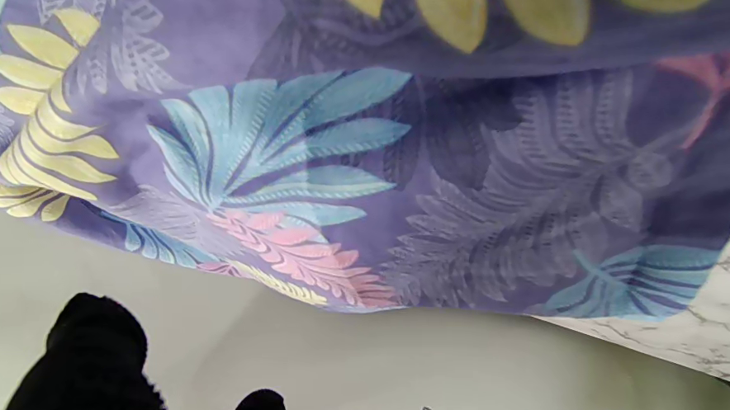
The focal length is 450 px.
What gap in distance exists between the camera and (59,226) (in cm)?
23.9

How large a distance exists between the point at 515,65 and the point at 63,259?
753 millimetres

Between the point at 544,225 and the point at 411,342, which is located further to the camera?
the point at 411,342

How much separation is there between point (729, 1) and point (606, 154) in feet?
0.16

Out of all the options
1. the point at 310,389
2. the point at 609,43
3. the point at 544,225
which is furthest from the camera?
the point at 310,389

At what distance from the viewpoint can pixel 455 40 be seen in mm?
85

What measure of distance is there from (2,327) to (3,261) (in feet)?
0.40

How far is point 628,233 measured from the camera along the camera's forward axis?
0.14 m

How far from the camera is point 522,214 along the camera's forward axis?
0.13 meters

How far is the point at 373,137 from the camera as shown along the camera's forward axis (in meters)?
0.12

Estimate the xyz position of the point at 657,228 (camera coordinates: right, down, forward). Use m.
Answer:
(0.083, 0.007, 0.142)

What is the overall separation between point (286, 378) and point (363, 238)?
479 millimetres

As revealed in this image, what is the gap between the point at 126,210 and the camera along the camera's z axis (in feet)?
0.58

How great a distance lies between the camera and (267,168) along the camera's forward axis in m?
0.13

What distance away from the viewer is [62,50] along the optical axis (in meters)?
0.12

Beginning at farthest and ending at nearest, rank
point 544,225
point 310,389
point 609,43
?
point 310,389, point 544,225, point 609,43

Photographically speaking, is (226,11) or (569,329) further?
(569,329)

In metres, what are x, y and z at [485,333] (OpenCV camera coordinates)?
(0.146, 0.160, 0.569)

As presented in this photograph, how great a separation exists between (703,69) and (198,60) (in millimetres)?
107

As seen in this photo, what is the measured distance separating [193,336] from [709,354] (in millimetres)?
563

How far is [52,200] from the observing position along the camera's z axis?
22.7 centimetres

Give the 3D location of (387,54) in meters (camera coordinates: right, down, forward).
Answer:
(0.004, -0.028, 0.089)

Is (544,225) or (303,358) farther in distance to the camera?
(303,358)
